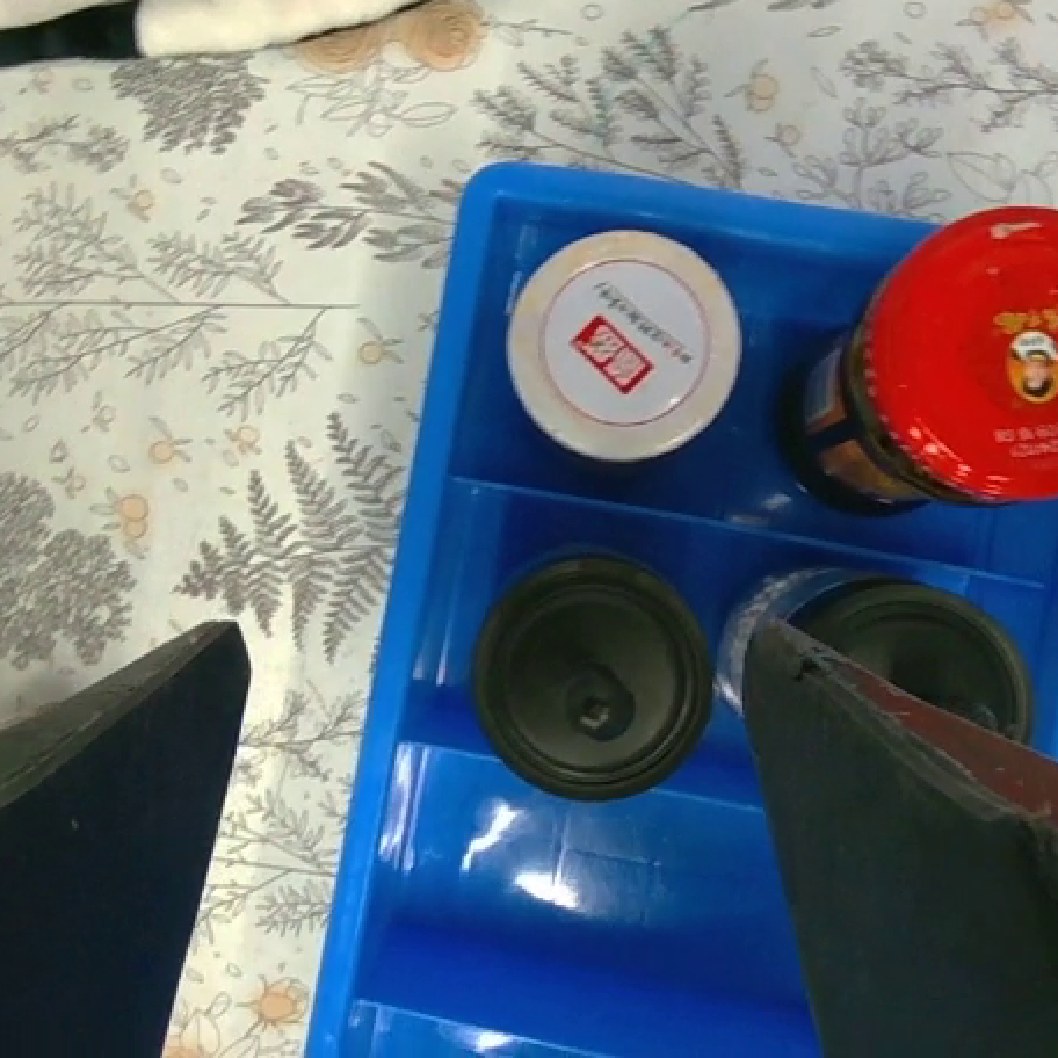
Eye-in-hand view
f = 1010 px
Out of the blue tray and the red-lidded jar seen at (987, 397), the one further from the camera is the blue tray.
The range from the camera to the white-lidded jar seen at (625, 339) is 26.5 centimeters.
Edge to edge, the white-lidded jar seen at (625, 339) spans 6.2 centimeters.
